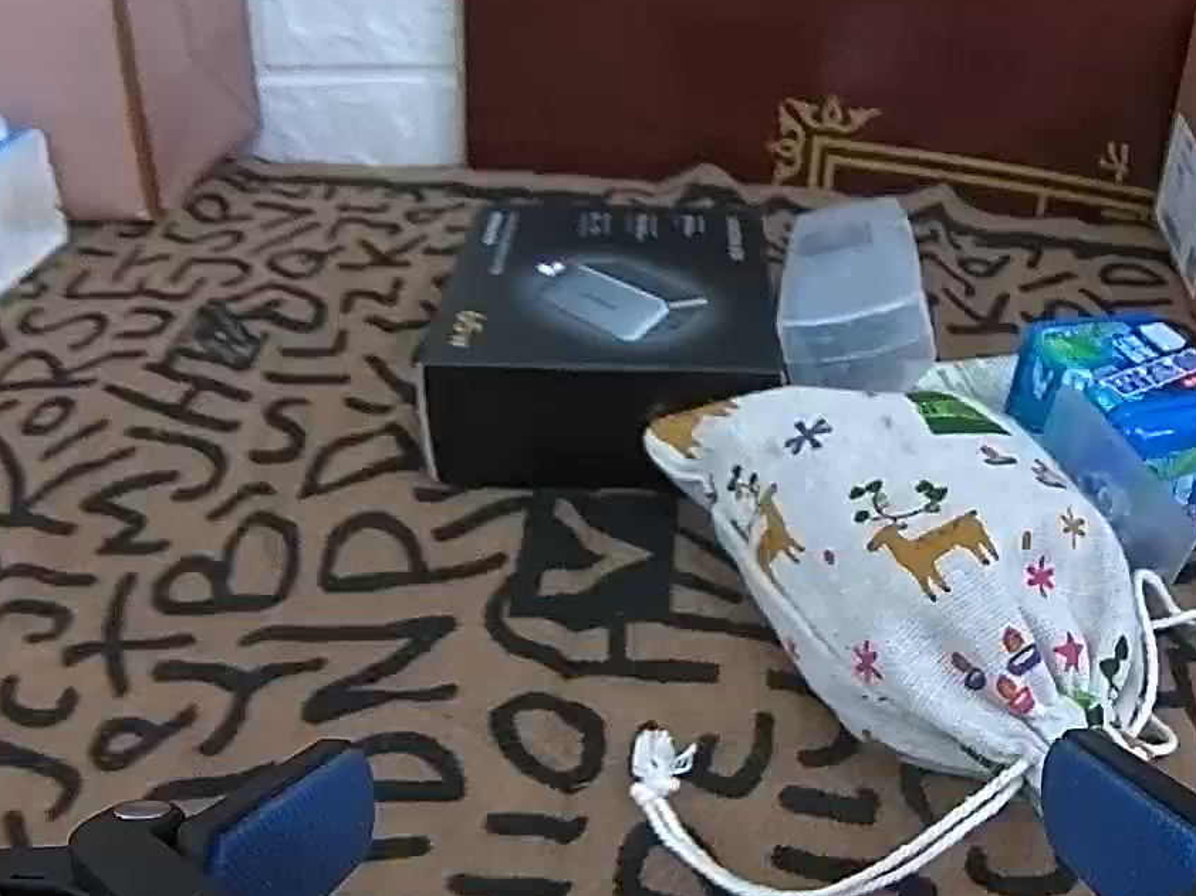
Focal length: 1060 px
the box at x=585, y=318 width across:
4 inches
camera depth of the blue carton at x=1138, y=369:
11 inches
the box at x=585, y=318 camera range:
12 inches
